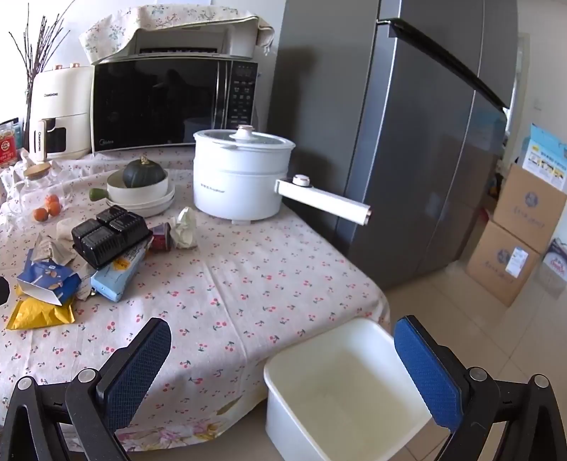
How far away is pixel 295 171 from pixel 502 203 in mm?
973

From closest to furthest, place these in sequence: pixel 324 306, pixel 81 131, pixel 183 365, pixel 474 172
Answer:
pixel 183 365 < pixel 324 306 < pixel 81 131 < pixel 474 172

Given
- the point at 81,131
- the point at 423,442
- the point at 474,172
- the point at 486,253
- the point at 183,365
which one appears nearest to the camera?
the point at 183,365

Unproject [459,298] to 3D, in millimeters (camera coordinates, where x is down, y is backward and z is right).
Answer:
(284, -920, 744)

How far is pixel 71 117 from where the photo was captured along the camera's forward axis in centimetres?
52.8

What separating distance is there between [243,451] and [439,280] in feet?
3.34

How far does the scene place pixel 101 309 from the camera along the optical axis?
0.30m

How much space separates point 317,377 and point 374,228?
39.4 cm

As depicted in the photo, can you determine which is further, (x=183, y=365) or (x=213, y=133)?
(x=213, y=133)

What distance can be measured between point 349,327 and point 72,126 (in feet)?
2.85

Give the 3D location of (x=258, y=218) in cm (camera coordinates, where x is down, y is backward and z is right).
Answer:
(-2.6, -58.7, -5.4)

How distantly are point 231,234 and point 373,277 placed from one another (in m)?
0.48

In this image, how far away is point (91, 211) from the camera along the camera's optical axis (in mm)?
525

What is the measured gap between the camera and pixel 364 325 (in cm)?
42.6

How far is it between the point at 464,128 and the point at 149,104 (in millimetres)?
923

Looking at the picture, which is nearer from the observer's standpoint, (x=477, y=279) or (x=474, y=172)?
(x=474, y=172)

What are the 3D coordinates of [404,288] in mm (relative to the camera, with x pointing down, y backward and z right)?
(222, -935, 466)

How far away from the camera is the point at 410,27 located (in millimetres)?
413

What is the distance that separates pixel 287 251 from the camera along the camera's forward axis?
0.51m

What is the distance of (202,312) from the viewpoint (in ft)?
1.08

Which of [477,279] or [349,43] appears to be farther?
[477,279]

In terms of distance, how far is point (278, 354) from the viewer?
33.6 cm

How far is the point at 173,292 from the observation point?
1.162 feet
